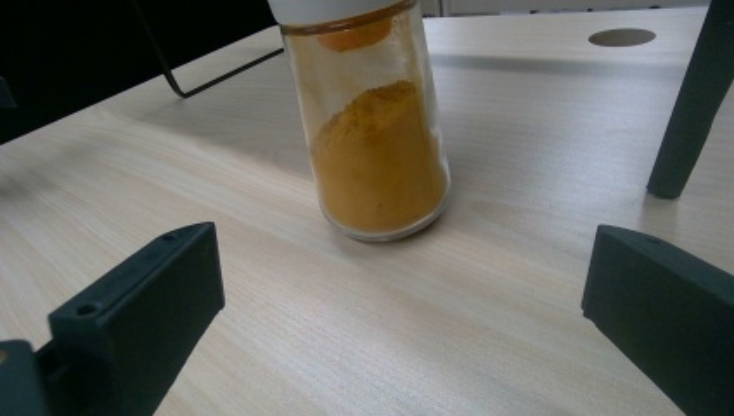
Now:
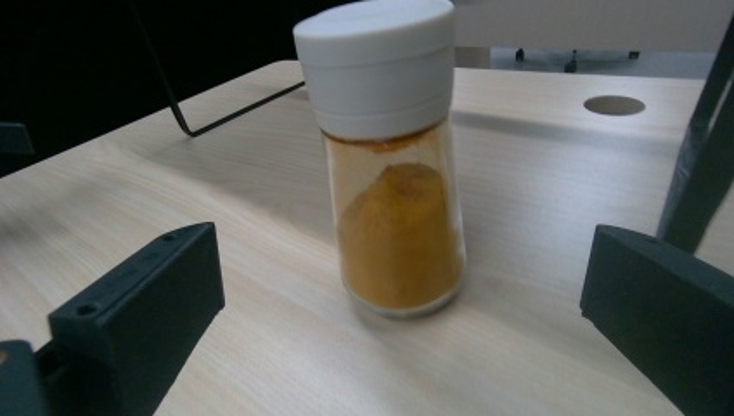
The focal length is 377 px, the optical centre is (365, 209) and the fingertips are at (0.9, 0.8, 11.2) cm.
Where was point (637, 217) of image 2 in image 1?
[641, 138]
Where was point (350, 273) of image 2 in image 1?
[326, 198]
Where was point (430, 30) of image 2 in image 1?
out of view
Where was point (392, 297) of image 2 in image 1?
[368, 216]
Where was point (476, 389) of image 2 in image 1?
[457, 305]
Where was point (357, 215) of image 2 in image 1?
[329, 131]
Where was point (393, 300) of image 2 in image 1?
[370, 221]
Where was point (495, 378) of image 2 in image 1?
[478, 295]
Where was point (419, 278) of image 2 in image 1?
[396, 193]
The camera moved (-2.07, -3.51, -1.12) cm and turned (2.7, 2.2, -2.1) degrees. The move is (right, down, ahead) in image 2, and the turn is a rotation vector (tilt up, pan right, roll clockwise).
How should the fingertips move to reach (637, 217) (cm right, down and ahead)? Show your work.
Same point in image 1: (641, 138)
Lens distortion: small
Corrected for the turn = (641, 138) rotated by (-2.7, -2.2, 2.1) degrees = (620, 167)
Parallax in y = 167 − 217 = -50 px
Pixels from centre = 167 − 209 = -42 px
Depth = (focal length × move down − pixels from centre × move ahead) ÷ parallax = (377 × (-3.51) − (-42) × (-1.12)) ÷ (-50) = (-1323.27 − 47.04) ÷ (-50) = -1370.31 ÷ (-50) = 27.4 cm
Right of the camera ≈ 20.0 cm
Down from the camera ≈ 0.6 cm
Offset = (right, down, depth) − fingertips = (20.0, 0.6, 27.4) − (0.9, 0.8, 11.2) = (19.1, -0.2, 16.2) cm
If I closed now, would that point be between the fingertips? no
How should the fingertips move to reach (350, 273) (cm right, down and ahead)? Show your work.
Same point in image 1: (326, 198)
Lens distortion: small
Corrected for the turn = (326, 198) rotated by (-2.7, -2.2, 2.1) degrees = (311, 214)
Parallax in y = 214 − 273 = -59 px
Pixels from centre = 214 − 209 = 5 px
Depth = (focal length × move down − pixels from centre × move ahead) ÷ parallax = (377 × (-3.51) − 5 × (-1.12)) ÷ (-59) = (-1323.27 − (-5.6)) ÷ (-59) = -1317.67 ÷ (-59) = 22.3 cm
Right of the camera = (x − centre x) × depth ÷ focal length = (350 − 365) × 22.3 ÷ 377 = -0.9 cm
Down from the camera = (y − centre y) × depth ÷ focal length = (273 − 209) × 22.3 ÷ 377 = 3.8 cm
Offset = (right, down, depth) − fingertips = (-0.9, 3.8, 22.3) − (0.9, 0.8, 11.2) = (-1.8, 3.0, 11.1) cm
If I closed now, would that point be between the fingertips? no
